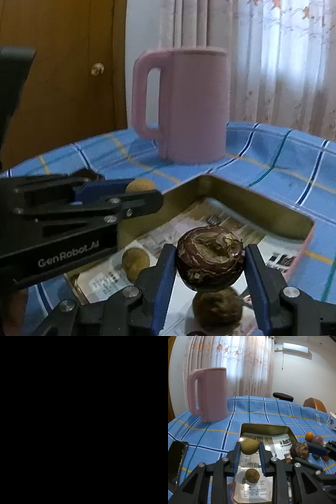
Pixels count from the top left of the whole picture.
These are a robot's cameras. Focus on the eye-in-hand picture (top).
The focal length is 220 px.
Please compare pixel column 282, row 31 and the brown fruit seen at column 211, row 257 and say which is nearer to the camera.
the brown fruit seen at column 211, row 257

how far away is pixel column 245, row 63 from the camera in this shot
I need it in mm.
about 928 mm

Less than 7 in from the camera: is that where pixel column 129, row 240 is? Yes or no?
no

